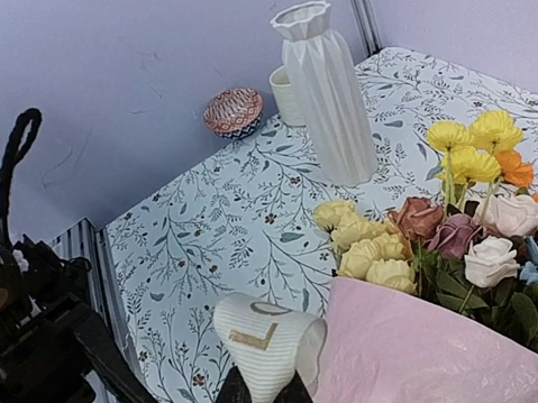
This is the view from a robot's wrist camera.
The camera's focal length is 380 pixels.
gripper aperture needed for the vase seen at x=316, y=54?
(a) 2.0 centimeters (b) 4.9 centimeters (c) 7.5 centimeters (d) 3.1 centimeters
c
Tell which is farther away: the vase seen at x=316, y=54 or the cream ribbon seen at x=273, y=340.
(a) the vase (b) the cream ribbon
a
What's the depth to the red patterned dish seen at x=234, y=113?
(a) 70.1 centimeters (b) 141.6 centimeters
a
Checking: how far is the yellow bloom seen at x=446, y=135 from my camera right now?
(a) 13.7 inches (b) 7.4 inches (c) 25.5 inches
a
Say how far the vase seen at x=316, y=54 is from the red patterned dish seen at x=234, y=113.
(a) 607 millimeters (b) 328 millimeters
b
